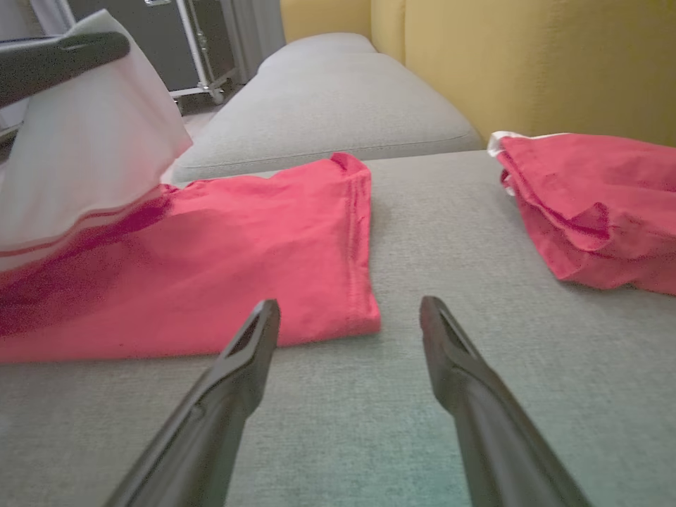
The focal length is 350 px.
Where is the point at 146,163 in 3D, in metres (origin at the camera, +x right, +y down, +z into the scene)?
(-0.122, -0.057, 0.227)

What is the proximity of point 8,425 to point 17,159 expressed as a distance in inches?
5.12

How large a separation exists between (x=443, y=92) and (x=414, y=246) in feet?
2.484

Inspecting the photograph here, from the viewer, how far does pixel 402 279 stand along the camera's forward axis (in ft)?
0.701

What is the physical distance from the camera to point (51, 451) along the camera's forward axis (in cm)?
14.8

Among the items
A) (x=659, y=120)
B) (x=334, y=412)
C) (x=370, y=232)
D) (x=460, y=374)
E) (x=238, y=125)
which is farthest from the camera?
(x=238, y=125)

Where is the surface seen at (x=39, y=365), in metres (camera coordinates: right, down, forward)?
(-0.165, 0.062, 0.186)

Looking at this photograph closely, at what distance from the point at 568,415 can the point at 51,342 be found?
0.861ft

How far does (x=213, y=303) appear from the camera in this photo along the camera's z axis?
0.188m

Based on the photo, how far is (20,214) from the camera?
17.5cm

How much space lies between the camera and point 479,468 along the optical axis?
0.061 m

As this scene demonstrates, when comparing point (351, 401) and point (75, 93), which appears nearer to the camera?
point (351, 401)

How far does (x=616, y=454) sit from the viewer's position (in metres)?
0.127

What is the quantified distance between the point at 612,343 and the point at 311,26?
2752mm

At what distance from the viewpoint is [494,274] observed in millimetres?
212

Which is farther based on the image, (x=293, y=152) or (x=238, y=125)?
(x=238, y=125)

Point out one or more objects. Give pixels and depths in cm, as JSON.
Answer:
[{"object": "garment", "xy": [231, 267], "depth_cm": 20.4}, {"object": "cushion", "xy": [386, 422], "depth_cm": 14.5}, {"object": "raised sleeve", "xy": [83, 162], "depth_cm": 19.3}]

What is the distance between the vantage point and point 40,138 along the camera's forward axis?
0.567 ft
